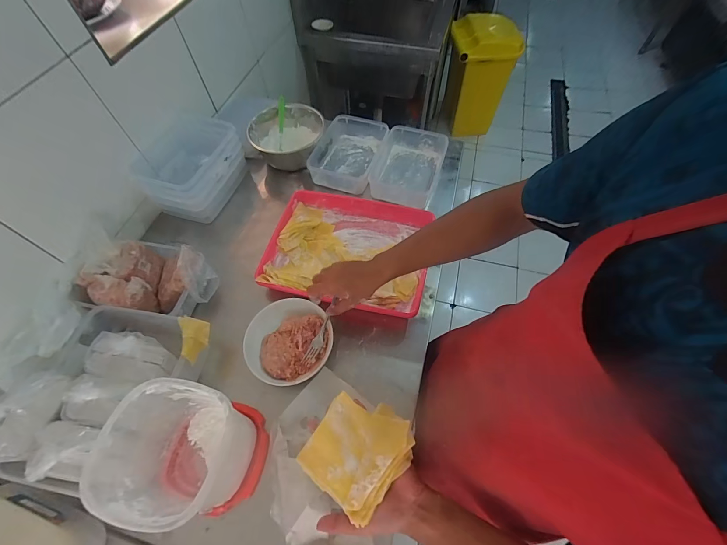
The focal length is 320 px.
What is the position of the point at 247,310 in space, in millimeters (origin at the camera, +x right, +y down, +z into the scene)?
(-289, 95, 804)

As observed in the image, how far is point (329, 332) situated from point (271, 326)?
4.87 inches

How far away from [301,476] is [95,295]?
522 millimetres

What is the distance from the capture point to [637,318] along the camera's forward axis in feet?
0.679

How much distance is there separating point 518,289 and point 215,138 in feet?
5.160

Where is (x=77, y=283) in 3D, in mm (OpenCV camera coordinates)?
(-574, 22, 651)

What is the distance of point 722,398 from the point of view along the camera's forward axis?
0.528ft

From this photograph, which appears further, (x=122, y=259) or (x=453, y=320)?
(x=453, y=320)

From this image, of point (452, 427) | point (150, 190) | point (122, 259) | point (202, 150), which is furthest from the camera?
point (202, 150)

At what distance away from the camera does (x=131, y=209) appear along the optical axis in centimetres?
76.8

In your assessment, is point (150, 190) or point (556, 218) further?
point (150, 190)

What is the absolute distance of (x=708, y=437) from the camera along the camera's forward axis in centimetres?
16.3

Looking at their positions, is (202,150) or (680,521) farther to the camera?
(202,150)

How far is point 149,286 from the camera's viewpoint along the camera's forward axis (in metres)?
0.657

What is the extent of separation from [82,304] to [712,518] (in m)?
0.889

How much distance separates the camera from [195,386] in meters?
0.456

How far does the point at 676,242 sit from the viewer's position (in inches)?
7.83

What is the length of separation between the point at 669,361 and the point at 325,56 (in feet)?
5.253

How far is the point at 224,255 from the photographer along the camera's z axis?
2.609 ft

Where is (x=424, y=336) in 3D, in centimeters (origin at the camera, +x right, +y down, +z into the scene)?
(12.9, 13.4, 68.0)

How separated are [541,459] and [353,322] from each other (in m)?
0.457

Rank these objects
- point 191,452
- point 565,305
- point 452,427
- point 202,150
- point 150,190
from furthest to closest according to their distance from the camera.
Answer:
point 202,150 > point 150,190 > point 191,452 > point 452,427 > point 565,305

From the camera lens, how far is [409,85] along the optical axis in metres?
1.486
